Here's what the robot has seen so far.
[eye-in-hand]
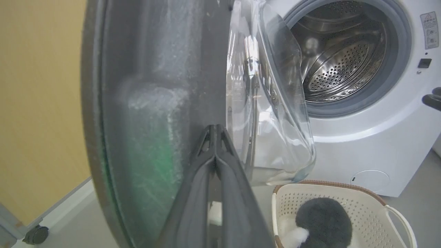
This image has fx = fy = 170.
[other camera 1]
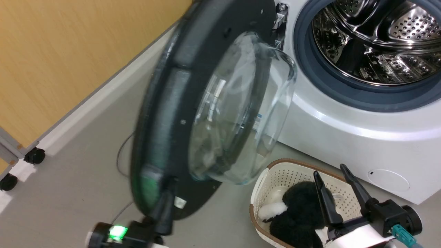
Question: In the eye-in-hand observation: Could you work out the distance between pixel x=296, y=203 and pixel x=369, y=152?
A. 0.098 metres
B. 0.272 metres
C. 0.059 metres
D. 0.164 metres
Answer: B

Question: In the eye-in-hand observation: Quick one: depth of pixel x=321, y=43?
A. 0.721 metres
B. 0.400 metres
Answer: A

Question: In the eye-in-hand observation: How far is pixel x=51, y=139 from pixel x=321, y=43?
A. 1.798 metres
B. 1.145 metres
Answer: B

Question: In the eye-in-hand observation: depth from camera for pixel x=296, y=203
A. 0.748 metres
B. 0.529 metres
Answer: B

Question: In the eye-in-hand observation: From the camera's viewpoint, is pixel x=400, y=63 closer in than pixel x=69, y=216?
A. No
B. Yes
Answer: B

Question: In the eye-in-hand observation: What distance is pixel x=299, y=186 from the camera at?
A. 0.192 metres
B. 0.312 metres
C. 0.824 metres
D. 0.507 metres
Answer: D

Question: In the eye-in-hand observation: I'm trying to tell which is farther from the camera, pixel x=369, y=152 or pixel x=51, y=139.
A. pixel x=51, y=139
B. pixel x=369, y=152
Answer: A

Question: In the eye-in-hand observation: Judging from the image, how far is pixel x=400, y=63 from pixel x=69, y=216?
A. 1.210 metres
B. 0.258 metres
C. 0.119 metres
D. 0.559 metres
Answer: A

